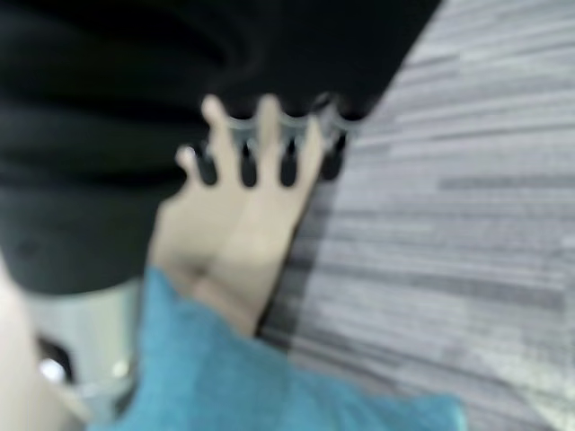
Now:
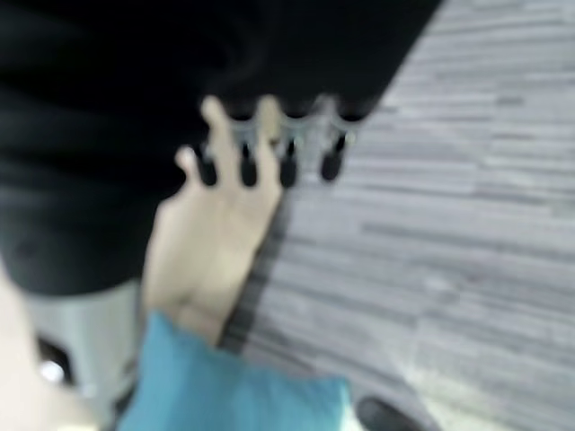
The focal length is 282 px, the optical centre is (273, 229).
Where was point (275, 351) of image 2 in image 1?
[333, 360]
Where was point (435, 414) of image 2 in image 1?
out of view
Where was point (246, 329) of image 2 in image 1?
[288, 331]
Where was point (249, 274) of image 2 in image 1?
[286, 259]
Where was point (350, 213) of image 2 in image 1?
[418, 171]
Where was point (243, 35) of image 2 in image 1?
on the gripper
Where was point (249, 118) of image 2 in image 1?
on the gripper
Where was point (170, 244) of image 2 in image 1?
hidden
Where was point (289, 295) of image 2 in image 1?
[346, 282]
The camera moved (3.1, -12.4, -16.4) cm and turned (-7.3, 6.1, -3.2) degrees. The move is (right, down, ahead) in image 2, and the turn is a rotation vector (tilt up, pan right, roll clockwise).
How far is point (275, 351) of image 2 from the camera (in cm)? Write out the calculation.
In image 1: (333, 360)
Lens distortion: small
Corrected for the turn = (333, 360) rotated by (7.3, -6.1, 3.2) degrees = (294, 319)
Shift in y = 319 - 351 = -32 px
Pixels from centre = 319 - 229 = 90 px
Depth = (focal length · move down - pixels from centre · move ahead) / shift = (282 · (-12.4) - 90 · (-16.4)) / (-32) = (-3496.8 - (-1476)) / (-32) = -2020.8 / (-32) = 63.1 cm
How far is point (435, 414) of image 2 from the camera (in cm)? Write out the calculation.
In image 1: out of view, so can't triangulate
Depth by eye ≈ 47.9 cm
